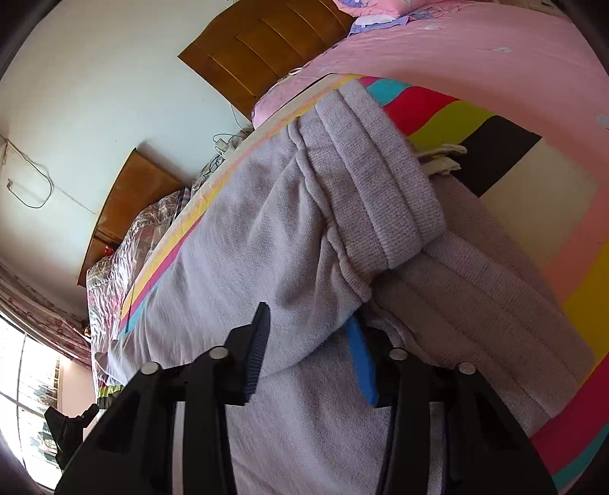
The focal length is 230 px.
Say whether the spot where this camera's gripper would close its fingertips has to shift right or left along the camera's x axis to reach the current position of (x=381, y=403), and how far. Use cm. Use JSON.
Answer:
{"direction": "right", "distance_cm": 2.3}

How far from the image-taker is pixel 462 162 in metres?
0.126

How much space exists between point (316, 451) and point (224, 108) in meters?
1.605

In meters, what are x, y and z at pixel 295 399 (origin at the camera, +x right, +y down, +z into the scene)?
(-0.007, 0.084, 0.116)

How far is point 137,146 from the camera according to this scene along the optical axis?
1138 millimetres

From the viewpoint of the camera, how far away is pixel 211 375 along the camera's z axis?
6.4cm

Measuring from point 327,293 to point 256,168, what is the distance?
0.118 meters

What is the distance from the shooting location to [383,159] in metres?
0.108

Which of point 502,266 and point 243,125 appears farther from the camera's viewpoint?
point 243,125

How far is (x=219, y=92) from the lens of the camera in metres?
1.058

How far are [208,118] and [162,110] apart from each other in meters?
0.317

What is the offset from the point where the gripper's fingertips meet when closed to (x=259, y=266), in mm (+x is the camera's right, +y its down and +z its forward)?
(-30, -28, 12)

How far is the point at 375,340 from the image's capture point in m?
0.083

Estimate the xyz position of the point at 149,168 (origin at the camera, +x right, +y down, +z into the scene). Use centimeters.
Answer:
(-104.4, -55.3, 123.8)

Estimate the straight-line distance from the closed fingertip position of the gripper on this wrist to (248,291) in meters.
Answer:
0.044

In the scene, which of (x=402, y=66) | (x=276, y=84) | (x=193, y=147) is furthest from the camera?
(x=193, y=147)

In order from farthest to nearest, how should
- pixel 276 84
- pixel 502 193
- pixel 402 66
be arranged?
pixel 276 84 > pixel 402 66 > pixel 502 193

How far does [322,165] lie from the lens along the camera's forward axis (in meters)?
0.124

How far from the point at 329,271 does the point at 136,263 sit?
4.439ft

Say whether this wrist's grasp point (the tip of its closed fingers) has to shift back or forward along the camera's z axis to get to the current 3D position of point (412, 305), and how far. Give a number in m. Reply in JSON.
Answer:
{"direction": "back", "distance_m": 0.026}

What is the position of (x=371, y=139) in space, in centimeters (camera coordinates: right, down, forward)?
(3.4, -6.1, 11.3)

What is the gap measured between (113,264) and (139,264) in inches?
23.62

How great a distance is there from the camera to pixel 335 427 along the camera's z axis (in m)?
0.097

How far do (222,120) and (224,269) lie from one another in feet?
4.853

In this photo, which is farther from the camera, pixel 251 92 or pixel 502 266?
pixel 251 92

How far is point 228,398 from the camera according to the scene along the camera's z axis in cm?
6.3
